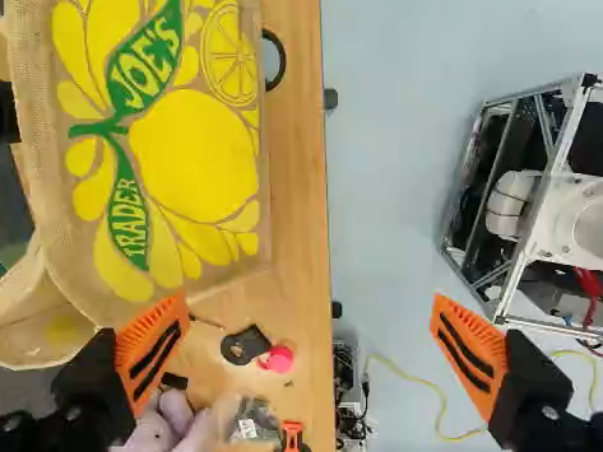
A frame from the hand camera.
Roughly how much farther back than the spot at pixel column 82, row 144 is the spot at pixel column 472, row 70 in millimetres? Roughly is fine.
725mm

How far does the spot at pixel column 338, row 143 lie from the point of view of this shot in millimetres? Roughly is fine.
1169mm

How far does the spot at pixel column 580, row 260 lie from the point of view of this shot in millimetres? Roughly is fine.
614mm

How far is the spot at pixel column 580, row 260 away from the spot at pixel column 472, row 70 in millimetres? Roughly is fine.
721mm

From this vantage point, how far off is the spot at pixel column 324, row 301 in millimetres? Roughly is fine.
589mm

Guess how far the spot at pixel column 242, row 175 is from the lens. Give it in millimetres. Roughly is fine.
471mm

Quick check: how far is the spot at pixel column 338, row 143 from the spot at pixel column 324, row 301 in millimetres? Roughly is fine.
748mm

